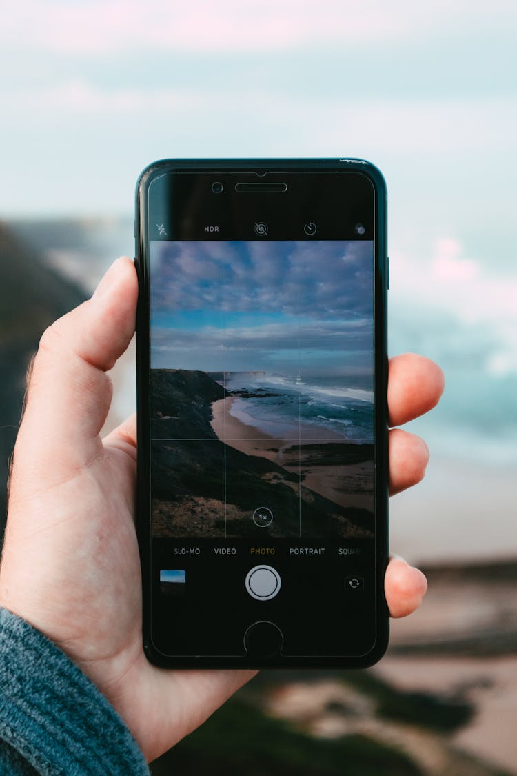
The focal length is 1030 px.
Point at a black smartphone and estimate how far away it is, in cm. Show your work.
Position in the image: (263, 411)
Edges: (260, 159), (263, 663)
Size in pixels = √((263 − 260)² + (663 − 159)²) = 504 px
Physical size ≈ 13.7 cm
Depth = focal length × physical size / size in pixels = 1030 × 13.7 / 504 = 28.0 cm
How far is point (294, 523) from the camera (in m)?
0.280
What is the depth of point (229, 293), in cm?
27.9
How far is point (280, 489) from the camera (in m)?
0.280
